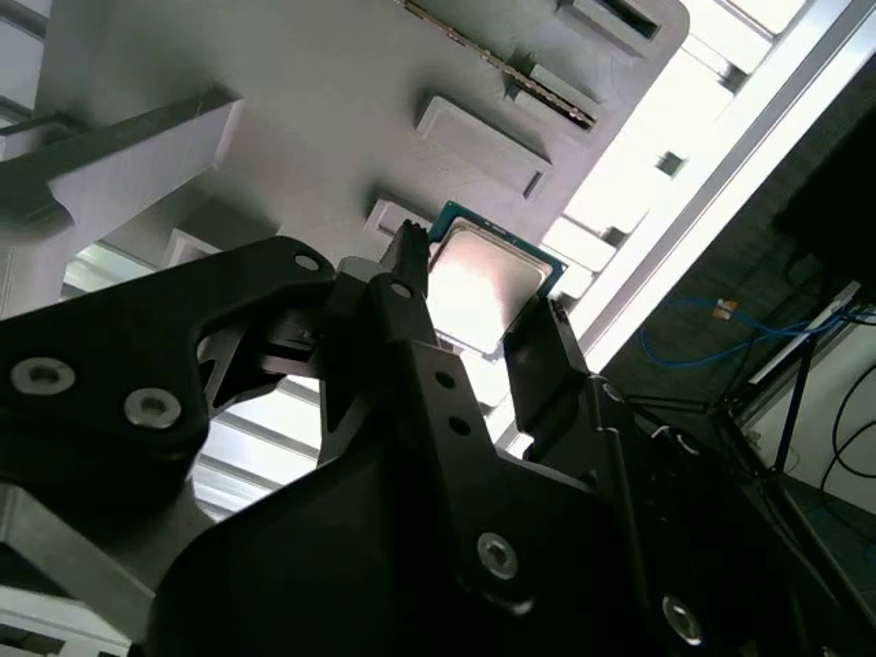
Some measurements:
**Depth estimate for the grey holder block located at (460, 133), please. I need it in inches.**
About 9 in

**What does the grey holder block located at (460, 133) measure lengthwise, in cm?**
About 6 cm

